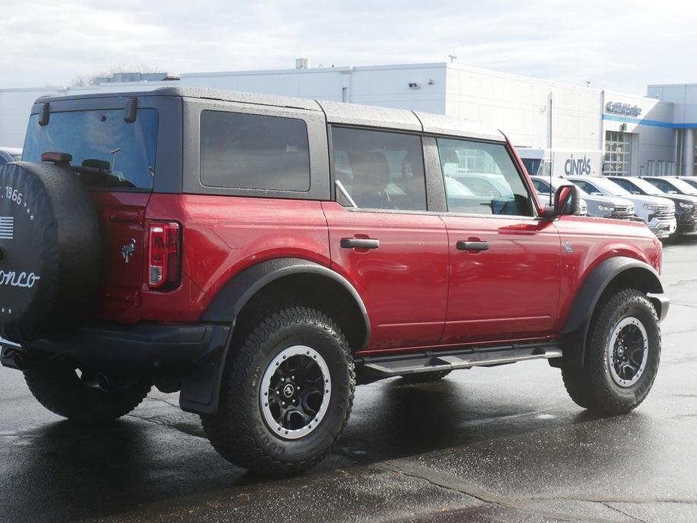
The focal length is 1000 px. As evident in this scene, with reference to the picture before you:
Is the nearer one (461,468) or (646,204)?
(461,468)

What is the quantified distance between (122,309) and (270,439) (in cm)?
102

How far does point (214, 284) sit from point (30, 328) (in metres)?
0.95

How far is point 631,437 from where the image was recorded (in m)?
6.54

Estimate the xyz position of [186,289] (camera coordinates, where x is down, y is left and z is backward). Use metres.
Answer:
(0.14, 0.81, -4.96)

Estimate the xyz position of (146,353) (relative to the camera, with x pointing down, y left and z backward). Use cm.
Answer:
(45, 99, -486)

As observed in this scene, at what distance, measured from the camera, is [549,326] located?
22.7 ft

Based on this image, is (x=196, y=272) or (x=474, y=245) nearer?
(x=196, y=272)

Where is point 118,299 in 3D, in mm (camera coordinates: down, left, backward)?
(194, 1178, -5092)

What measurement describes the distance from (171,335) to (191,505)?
0.84m

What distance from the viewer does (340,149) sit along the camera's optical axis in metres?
5.91

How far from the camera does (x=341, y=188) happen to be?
5.80 metres

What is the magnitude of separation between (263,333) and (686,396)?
4.15 metres

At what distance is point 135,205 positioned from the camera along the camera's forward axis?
5.02 m

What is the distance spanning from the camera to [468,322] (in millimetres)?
6362

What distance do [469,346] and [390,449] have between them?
0.93m

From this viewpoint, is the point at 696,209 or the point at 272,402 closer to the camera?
the point at 272,402

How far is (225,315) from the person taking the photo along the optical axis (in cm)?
501

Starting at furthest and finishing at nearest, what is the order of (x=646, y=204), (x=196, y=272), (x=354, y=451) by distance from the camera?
1. (x=646, y=204)
2. (x=354, y=451)
3. (x=196, y=272)

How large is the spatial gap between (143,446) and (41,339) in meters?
1.06

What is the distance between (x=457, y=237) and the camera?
20.4 feet

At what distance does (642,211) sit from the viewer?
86.1ft

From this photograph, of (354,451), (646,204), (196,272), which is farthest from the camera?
(646,204)
